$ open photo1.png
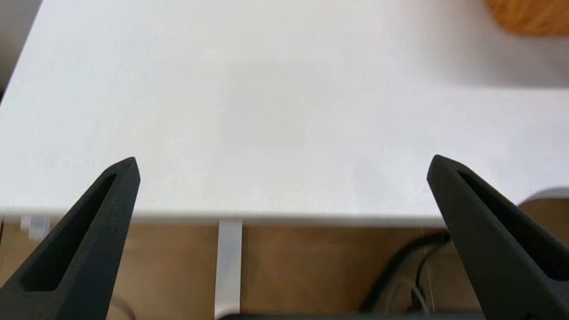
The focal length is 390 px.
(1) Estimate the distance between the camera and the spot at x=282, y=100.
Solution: 13.1 inches.
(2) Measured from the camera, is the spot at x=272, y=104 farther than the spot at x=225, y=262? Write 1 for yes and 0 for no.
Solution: 0
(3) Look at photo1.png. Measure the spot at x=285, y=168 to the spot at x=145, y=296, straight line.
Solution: 30.7 inches.
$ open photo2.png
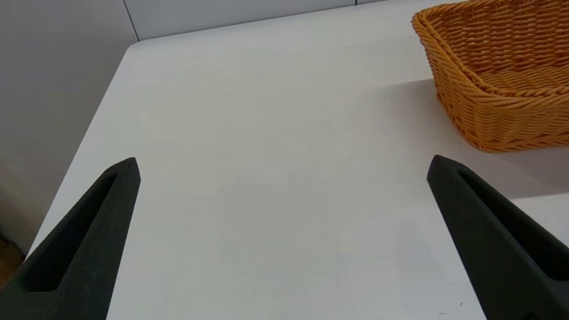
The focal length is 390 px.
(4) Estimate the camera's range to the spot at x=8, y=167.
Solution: 32.4 inches.
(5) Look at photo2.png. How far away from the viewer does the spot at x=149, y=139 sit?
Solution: 18.3 inches.
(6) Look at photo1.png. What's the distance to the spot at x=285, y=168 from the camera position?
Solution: 11.9 inches.
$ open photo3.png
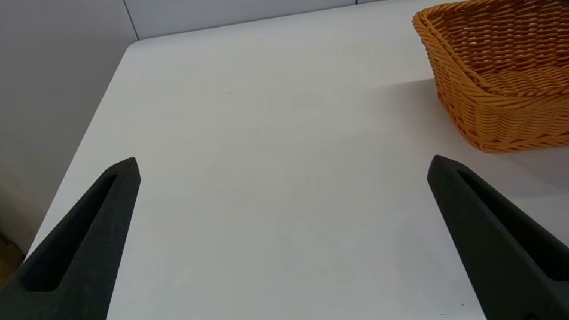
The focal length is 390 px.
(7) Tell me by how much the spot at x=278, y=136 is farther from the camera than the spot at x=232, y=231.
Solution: 3.7 inches.
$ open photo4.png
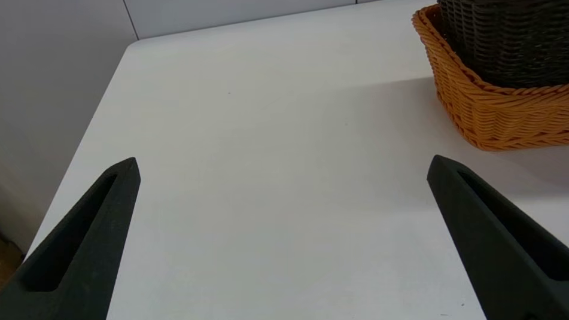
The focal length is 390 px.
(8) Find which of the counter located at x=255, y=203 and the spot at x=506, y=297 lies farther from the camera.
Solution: The counter located at x=255, y=203.
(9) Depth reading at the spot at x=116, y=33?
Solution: 26.0 inches.
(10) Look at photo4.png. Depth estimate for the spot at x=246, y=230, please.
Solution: 13.7 inches.
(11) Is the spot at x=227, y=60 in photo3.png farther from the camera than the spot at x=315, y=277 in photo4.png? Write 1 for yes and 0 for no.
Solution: 1
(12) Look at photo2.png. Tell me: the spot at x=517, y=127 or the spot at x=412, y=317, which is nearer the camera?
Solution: The spot at x=412, y=317.
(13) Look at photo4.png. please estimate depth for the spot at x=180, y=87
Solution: 21.5 inches.
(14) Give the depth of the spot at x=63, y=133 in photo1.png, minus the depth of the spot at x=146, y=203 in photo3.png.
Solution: -2.9 inches.
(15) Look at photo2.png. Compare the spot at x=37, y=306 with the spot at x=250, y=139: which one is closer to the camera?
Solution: The spot at x=37, y=306.
